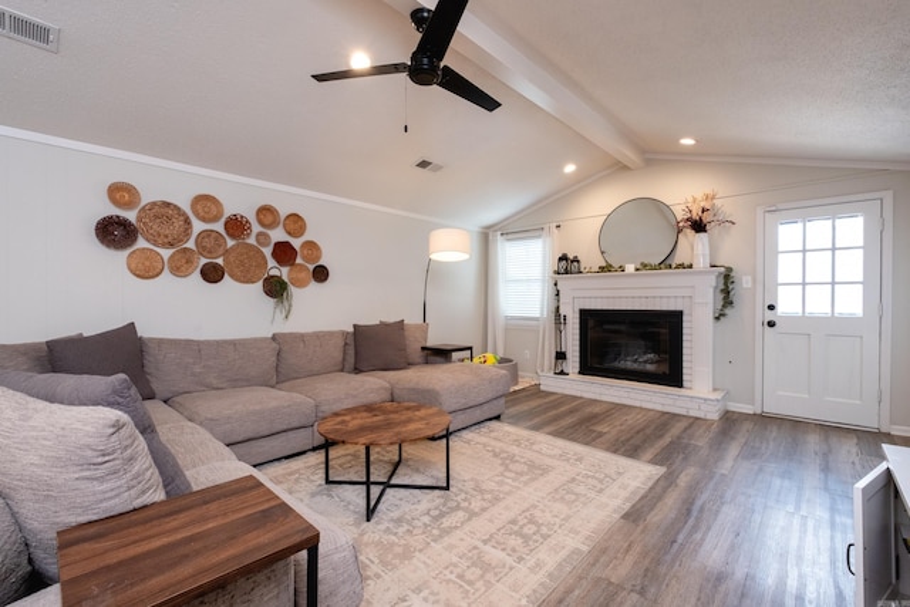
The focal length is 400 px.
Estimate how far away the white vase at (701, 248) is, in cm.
427.0
